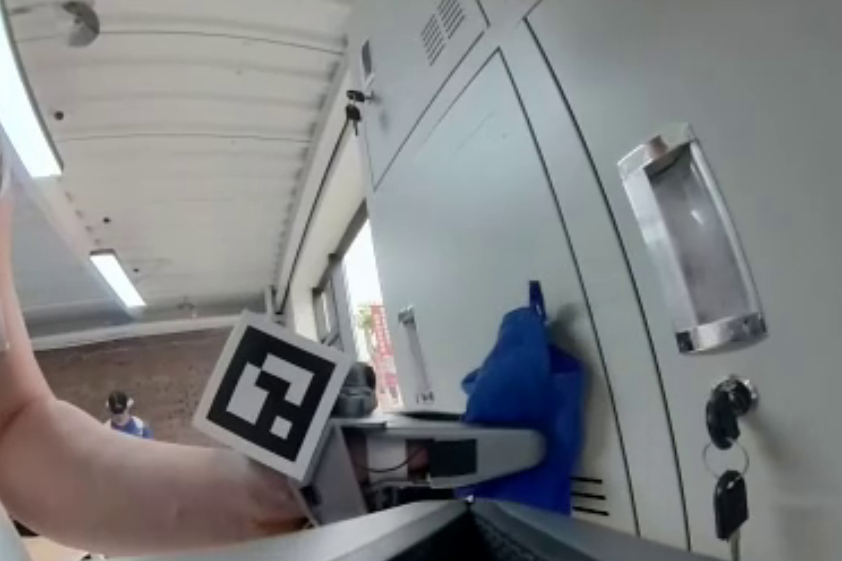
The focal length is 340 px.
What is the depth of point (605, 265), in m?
0.178
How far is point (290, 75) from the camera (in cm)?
149.6
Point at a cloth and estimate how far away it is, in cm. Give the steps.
Location: (521, 394)
Opposite edges: (467, 398), (582, 398)
Span in the image = 582 − 467 = 115 px
Actual span ≈ 6.9 cm
Distance from the camera = focal length × actual span ÷ span in the image = 340 × 6.9 ÷ 115 = 20.4 cm
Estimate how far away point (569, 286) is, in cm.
20.0
